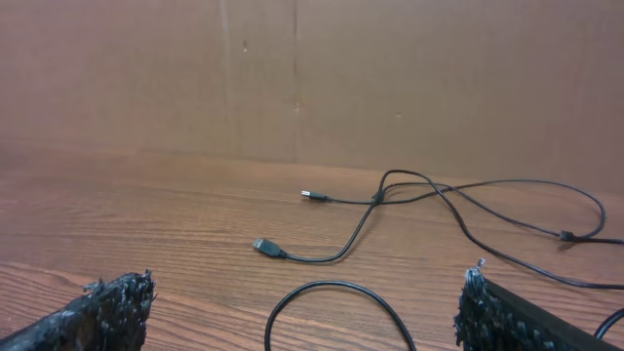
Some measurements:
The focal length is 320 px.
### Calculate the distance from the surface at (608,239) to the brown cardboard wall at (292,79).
21.2in

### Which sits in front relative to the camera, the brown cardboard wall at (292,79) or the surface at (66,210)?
The surface at (66,210)

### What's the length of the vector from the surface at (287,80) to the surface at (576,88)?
19.0in

